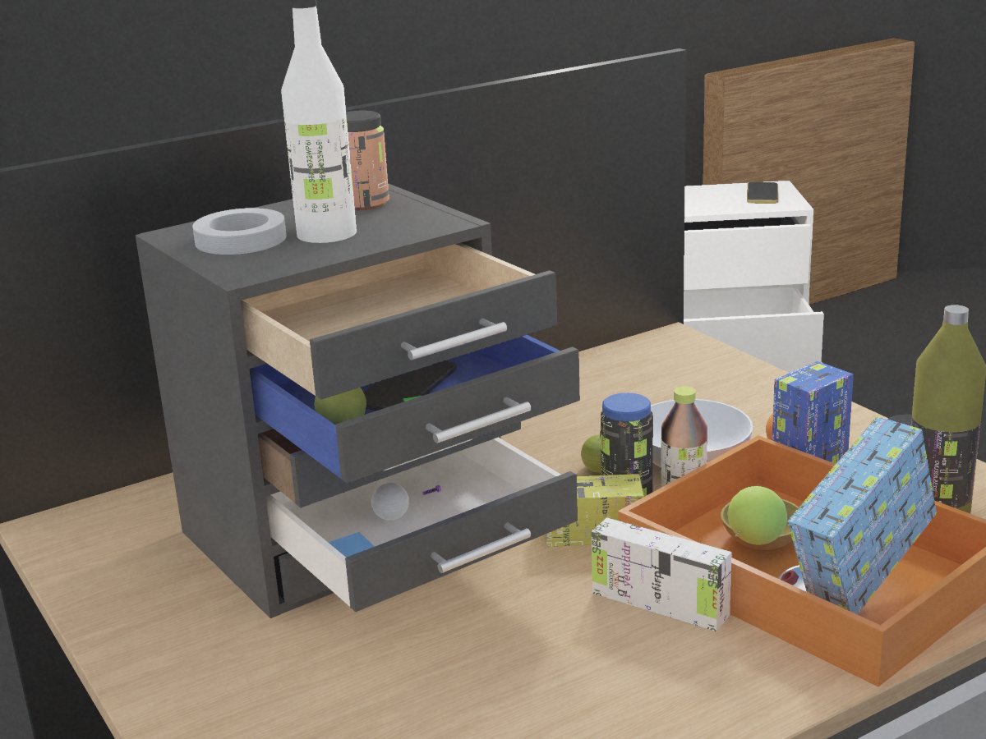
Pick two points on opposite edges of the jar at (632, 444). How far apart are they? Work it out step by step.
True size ~ 7.3 cm
Edges: (601, 444), (652, 444)
Apparent size = 652 - 601 = 51 px
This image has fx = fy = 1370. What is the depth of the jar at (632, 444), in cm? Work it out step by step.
Distance = focal length * true size / apparent size = 1370 * 7.3 / 51 = 196.1 cm
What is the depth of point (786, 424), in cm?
195.1
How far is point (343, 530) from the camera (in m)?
1.731
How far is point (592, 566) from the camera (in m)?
1.742
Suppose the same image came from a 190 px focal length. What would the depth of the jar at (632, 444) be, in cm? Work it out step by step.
Distance = focal length * true size / apparent size = 190 * 7.3 / 51 = 27.2 cm
